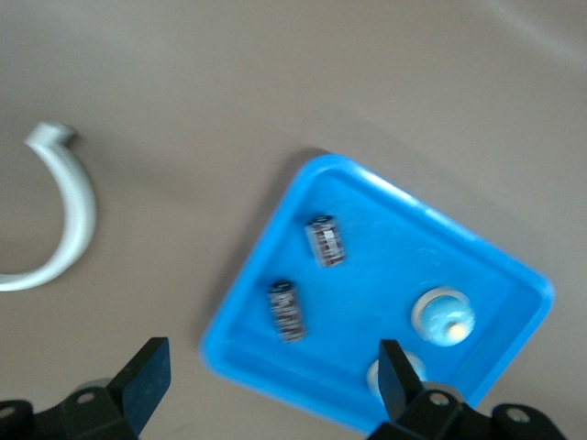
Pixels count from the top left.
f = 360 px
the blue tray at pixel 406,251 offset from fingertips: 0.132 m right, 0.011 m up, 0.231 m forward
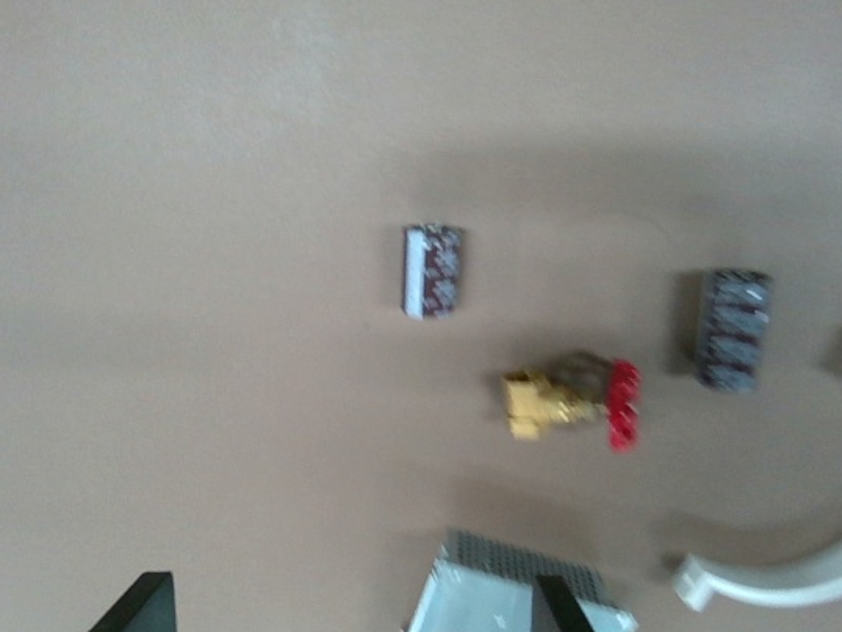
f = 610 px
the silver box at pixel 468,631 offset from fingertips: 0.060 m right, 0.121 m down, 0.218 m forward
